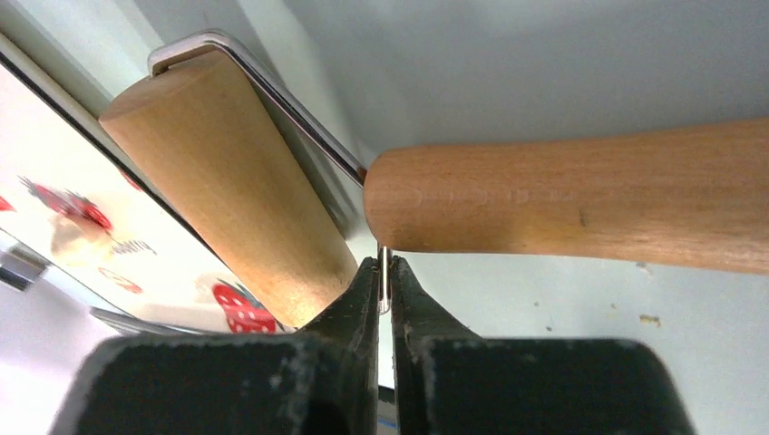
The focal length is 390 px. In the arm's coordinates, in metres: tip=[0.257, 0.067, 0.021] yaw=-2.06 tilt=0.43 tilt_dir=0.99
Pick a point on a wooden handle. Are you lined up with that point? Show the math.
Wooden handle: pixel (188, 122)
Spot straight below the gripper: (397, 244)
Gap right in the image ≈ -0.046 m
Gap up in the image ≈ 0.064 m
Image right, in the arm's axes = (cos(yaw), sin(yaw)) = (cos(-2.06), sin(-2.06)) = (-0.470, -0.883)
Image up, in the arm's axes = (-sin(yaw), cos(yaw)) = (0.883, -0.470)
Move = gap right × image right + gap up × image up = -0.046 × (-0.470, -0.883) + 0.064 × (0.883, -0.470) = (0.078, 0.011) m
Goal = tip + move = (0.257, 0.067) + (0.078, 0.011) = (0.335, 0.078) m
Distance to move = √(0.078² + 0.011²) = 0.079 m
Lined up (within 0.02 m)? 0.079 ≥ 0.02, so no
